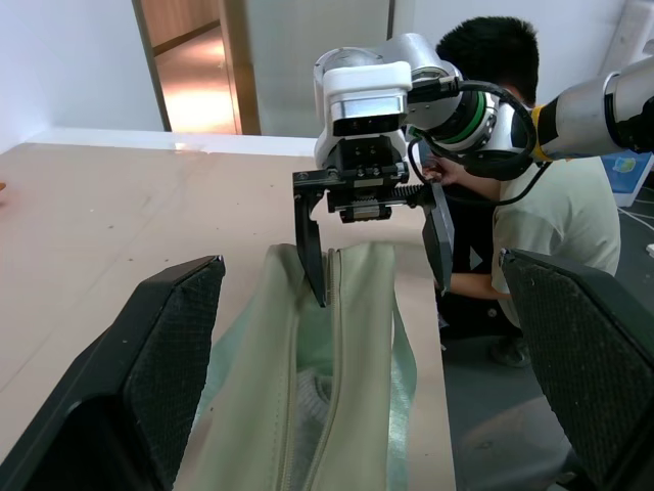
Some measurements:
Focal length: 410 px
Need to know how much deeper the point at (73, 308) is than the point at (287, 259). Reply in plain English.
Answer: 13.7 centimetres behind.
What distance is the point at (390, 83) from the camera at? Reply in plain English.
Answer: The camera is 22.7 centimetres from the point at (390, 83).
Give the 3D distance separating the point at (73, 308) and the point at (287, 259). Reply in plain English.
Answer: ~28.8 centimetres
